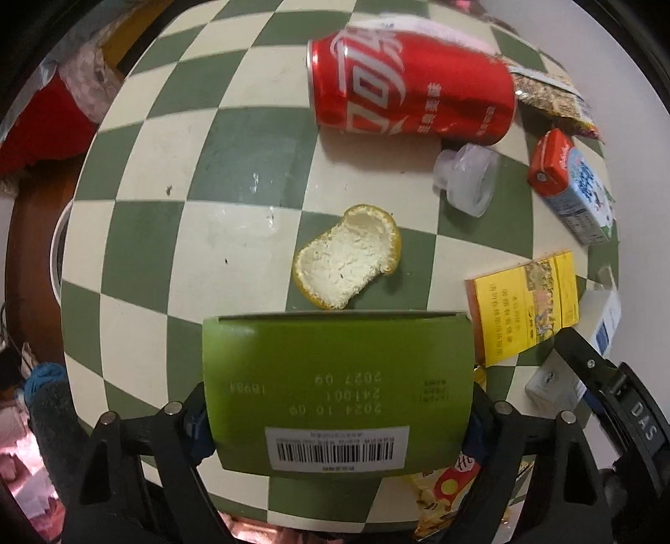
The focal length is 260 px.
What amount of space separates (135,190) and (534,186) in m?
0.286

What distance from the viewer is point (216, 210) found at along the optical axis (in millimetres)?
135

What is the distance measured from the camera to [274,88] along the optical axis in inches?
5.28

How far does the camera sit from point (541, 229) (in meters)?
0.134

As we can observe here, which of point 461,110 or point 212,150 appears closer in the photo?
point 461,110

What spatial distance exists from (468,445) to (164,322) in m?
0.171

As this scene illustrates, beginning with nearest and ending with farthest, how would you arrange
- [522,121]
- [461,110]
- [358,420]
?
[358,420] < [461,110] < [522,121]

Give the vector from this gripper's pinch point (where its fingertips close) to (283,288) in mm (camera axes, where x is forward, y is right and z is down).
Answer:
(4, -29, -33)

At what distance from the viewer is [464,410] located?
64mm

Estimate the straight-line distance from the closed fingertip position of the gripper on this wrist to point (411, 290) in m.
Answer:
0.051

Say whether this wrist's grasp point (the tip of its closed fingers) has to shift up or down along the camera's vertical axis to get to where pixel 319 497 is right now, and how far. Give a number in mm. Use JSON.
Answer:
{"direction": "down", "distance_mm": 117}

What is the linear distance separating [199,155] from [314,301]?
4.77 inches

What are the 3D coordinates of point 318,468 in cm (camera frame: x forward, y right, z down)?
(6.3, -0.6, 5.6)

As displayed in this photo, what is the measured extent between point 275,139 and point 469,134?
0.112 meters

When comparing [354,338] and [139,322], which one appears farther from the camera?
[139,322]

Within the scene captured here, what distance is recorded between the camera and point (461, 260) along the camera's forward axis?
13.4 centimetres

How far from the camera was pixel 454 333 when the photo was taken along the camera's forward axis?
0.223 feet

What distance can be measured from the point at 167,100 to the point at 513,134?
272mm

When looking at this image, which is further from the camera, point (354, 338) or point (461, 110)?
point (461, 110)

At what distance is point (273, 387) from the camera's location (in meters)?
0.066

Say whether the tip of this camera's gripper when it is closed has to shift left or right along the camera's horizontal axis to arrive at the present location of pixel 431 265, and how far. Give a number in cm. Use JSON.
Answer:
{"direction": "right", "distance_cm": 5.1}

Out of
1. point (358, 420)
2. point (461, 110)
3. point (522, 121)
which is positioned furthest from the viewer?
point (522, 121)

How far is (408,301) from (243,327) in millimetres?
92

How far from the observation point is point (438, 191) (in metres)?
0.134

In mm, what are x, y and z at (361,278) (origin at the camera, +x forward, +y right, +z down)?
(124, 11, -3)

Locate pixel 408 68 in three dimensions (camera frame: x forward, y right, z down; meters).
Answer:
(0.079, 0.030, -0.093)

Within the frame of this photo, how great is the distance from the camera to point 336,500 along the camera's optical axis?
0.136 metres
